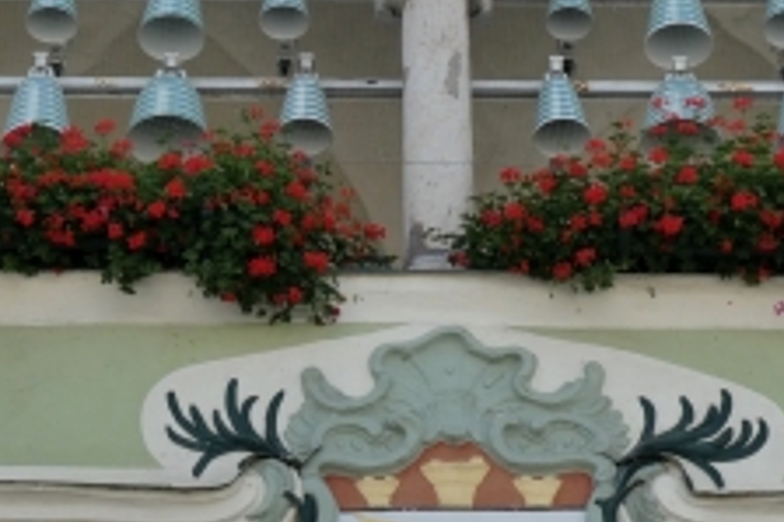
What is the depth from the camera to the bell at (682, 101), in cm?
1263.3
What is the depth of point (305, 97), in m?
12.70
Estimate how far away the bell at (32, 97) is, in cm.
1260.2
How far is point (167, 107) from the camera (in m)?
12.70
